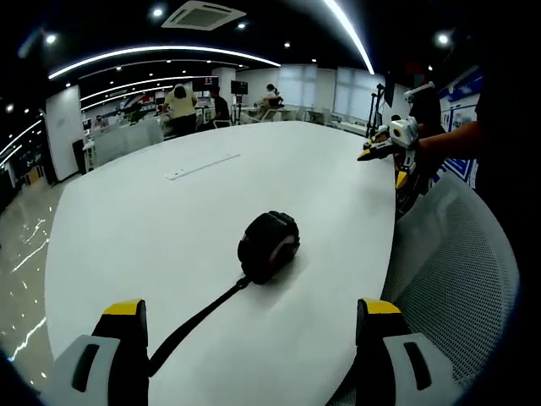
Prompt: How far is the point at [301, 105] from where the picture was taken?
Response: Roughly 5.351 m

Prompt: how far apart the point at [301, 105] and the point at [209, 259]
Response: Roughly 6.568 m

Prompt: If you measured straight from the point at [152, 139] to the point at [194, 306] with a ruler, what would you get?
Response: Roughly 1.173 m

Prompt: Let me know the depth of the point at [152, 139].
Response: Roughly 0.959 m

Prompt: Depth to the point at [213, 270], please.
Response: Roughly 0.253 m

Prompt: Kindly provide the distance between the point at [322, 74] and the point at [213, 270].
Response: Roughly 6.622 m

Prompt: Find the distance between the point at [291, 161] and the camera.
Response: Roughly 0.614 m

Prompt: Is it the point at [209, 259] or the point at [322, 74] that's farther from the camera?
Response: The point at [322, 74]

